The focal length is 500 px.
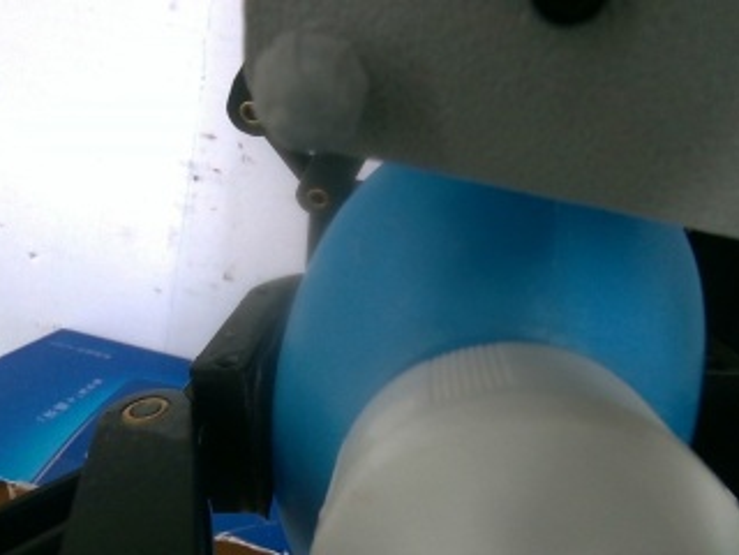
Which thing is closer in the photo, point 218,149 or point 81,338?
point 218,149

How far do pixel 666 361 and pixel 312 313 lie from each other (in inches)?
2.05

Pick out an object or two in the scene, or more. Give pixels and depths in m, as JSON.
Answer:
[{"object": "white cap", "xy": [527, 440], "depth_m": 0.048}]

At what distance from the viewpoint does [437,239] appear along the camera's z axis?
69mm

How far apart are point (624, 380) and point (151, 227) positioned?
1.243 feet

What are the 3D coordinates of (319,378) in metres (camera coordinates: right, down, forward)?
(-0.007, 0.015, 0.073)

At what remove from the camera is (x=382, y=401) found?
0.202 feet

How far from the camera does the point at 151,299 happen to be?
401 mm

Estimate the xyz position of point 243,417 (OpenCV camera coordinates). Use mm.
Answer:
(-19, 21, 77)

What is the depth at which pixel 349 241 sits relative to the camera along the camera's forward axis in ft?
0.247

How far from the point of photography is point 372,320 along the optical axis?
0.229 ft

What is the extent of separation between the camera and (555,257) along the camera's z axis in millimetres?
67

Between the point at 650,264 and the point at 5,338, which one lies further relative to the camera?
the point at 5,338

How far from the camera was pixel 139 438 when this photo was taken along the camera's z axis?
6.7 centimetres

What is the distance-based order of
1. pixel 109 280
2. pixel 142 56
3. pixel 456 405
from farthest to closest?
pixel 109 280
pixel 142 56
pixel 456 405

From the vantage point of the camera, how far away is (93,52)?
1.165ft

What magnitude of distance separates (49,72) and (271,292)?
364 millimetres

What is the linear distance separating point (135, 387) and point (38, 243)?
0.475 ft
